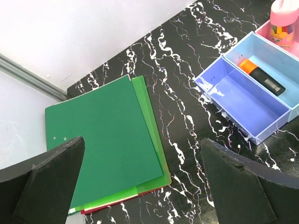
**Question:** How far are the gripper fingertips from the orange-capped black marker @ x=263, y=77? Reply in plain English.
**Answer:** From the end effector fingertips to the orange-capped black marker @ x=263, y=77 it is 38.1 cm.

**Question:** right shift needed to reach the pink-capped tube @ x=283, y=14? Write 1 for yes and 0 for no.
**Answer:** 1

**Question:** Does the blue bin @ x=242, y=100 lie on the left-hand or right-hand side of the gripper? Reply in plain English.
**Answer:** Relative to my fingers, the blue bin @ x=242, y=100 is on my right.

